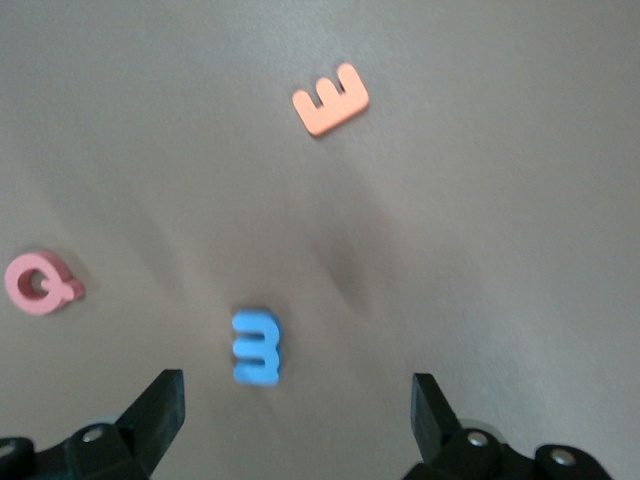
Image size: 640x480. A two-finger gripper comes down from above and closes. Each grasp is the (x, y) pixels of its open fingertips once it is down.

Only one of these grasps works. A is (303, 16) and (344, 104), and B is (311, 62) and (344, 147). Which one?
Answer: B

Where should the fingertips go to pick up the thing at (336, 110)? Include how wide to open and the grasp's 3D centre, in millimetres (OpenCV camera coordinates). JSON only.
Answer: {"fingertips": [[309, 60], [353, 143]], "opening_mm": 44, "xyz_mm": [4, -66, 181]}

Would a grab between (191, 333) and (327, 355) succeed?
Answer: Yes

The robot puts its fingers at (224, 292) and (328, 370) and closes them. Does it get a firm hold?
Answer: No

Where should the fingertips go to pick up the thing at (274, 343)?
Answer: [[216, 343], [302, 347]]

